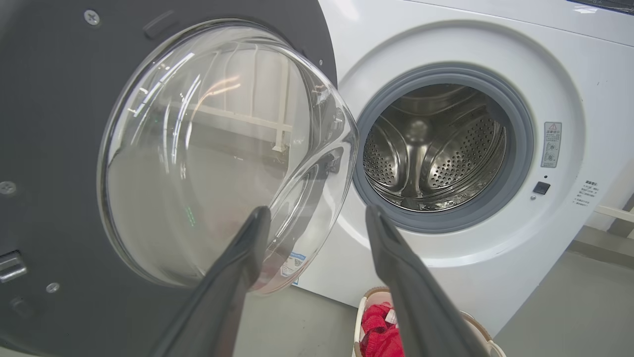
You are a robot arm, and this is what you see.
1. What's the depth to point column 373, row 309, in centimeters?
Roughly 57.0 centimeters
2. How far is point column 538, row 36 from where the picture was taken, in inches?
Roughly 13.4 inches
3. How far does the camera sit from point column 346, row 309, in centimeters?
Roughly 66.5 centimeters
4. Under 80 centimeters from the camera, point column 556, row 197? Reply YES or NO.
YES
